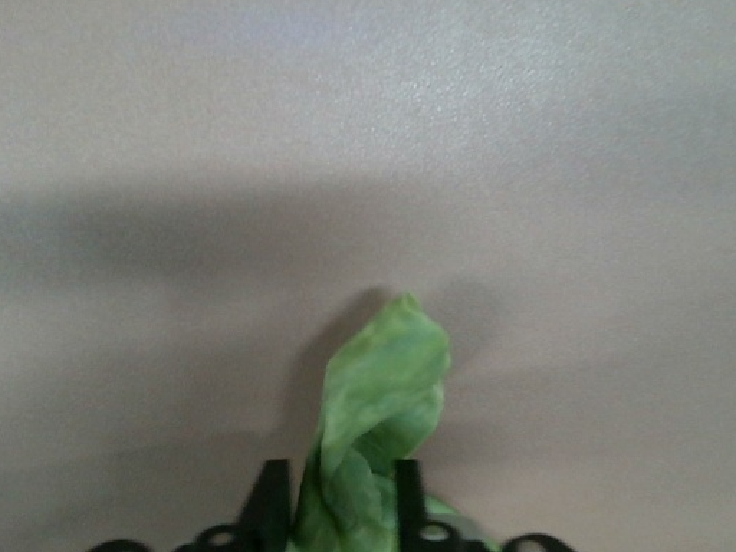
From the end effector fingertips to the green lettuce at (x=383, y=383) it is 43 mm.
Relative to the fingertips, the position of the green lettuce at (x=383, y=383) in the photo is higher.
